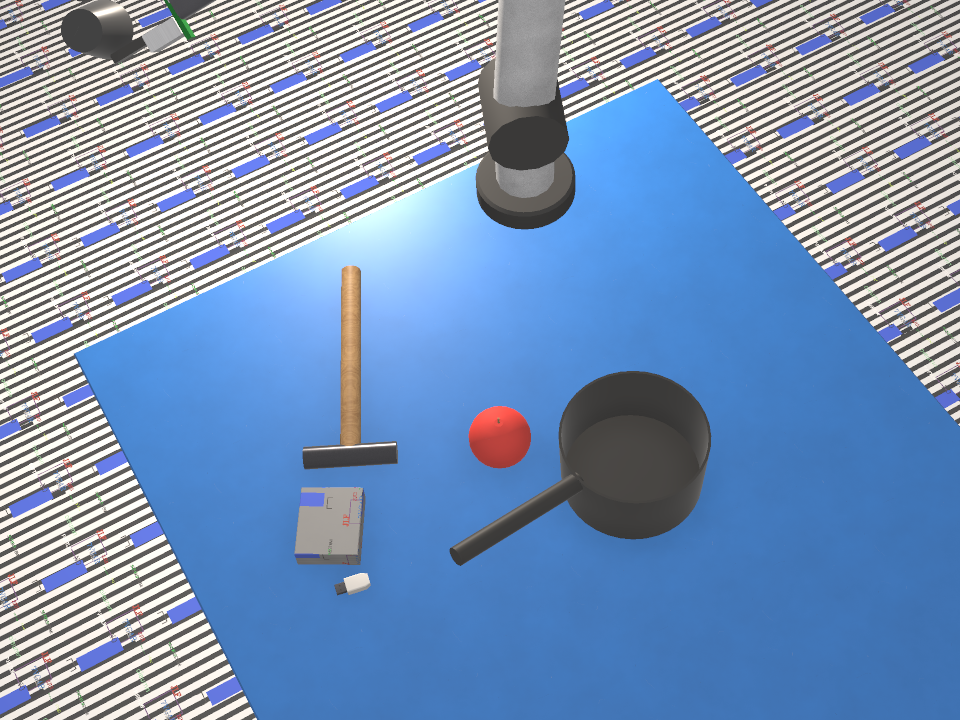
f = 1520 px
**Question:** Depth comparison between the spot at 87,67 and the plug seen at 353,584: which is farther?
**Answer:** the spot at 87,67

**Question:** The plug seen at 353,584 to the spot at 87,67, how far?
**Answer:** 5.7 ft

**Question:** What's the distance from my viewpoint to the cup seen at 97,28?
**Answer:** 5.4 ft

**Question:** Estimate depth: the box seen at 330,526.
**Answer:** 5.7 ft

**Question:** Between the spot at 581,102 and the spot at 410,219, which is further from where the shot was taken?
**Answer:** the spot at 581,102

**Question:** In this picture, how far from the camera is the pot seen at 619,459?
**Answer:** 5.9 ft

